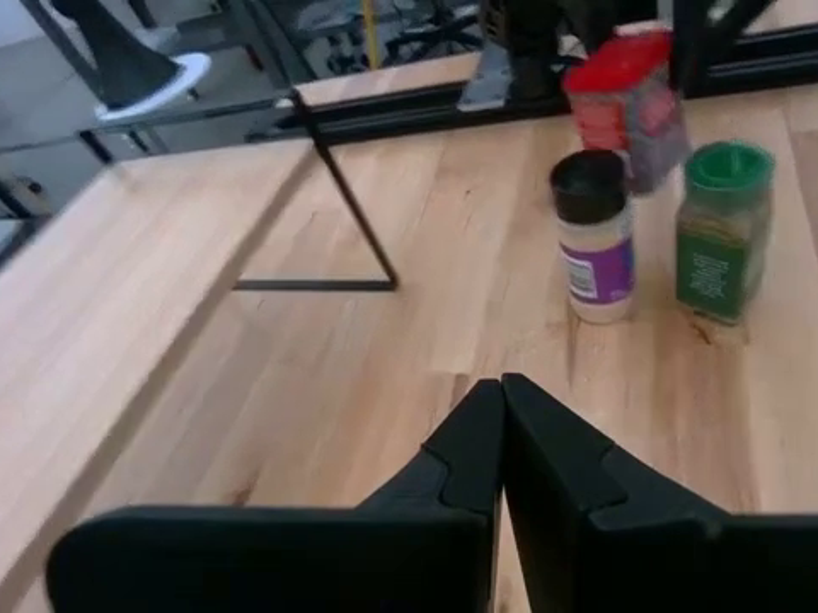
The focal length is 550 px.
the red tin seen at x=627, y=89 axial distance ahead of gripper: 24.1cm
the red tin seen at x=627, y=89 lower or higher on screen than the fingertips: higher
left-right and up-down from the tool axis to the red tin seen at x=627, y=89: 8.8cm to the right; 6.8cm up
